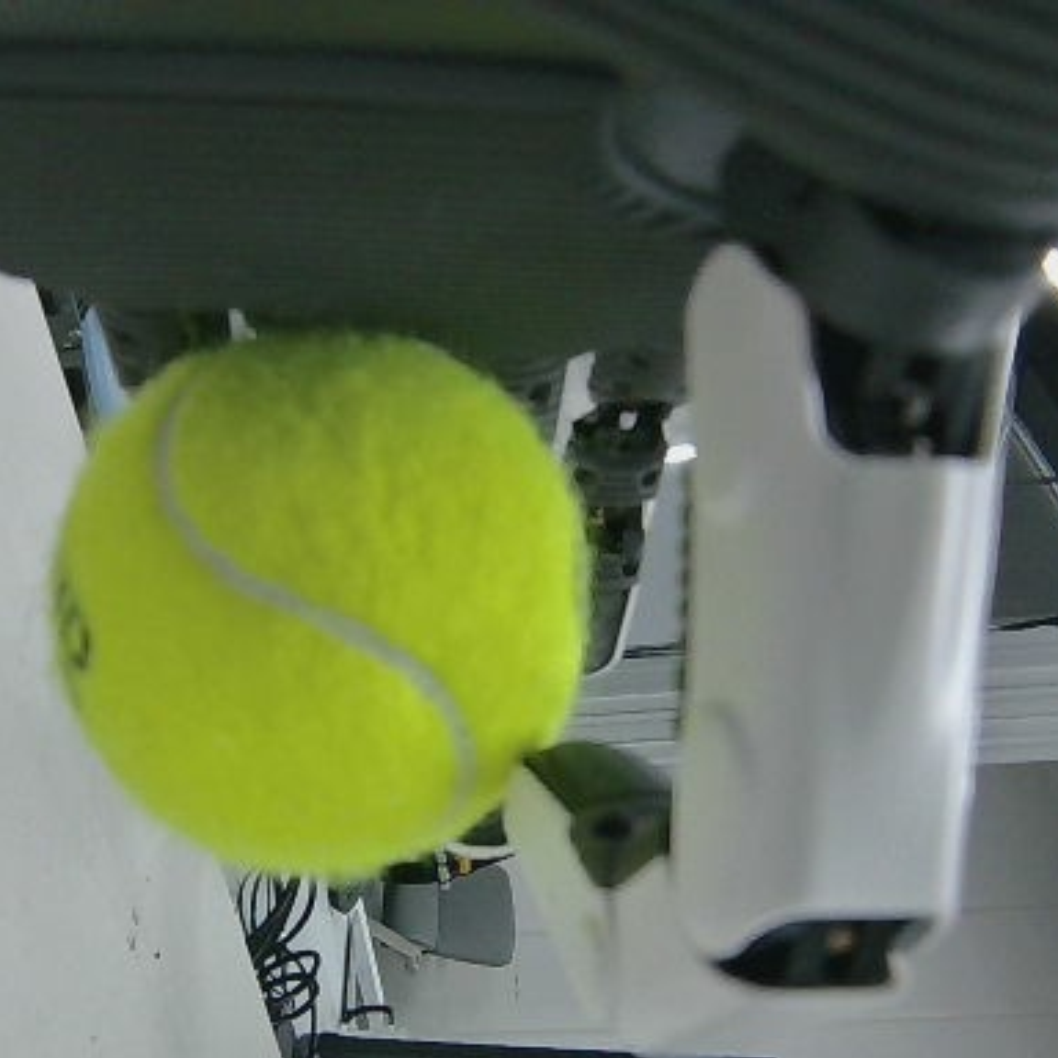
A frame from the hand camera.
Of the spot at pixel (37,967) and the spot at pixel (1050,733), the spot at pixel (1050,733) is higher.
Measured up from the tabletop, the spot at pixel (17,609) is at 0.0 centimeters.
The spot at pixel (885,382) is 21.7 centimeters above the tabletop.
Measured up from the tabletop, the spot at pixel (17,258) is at 16.0 centimeters.
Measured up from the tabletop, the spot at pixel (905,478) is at 21.8 centimeters.
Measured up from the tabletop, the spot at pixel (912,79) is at 21.5 centimeters.
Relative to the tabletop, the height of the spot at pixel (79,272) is 16.4 centimeters.
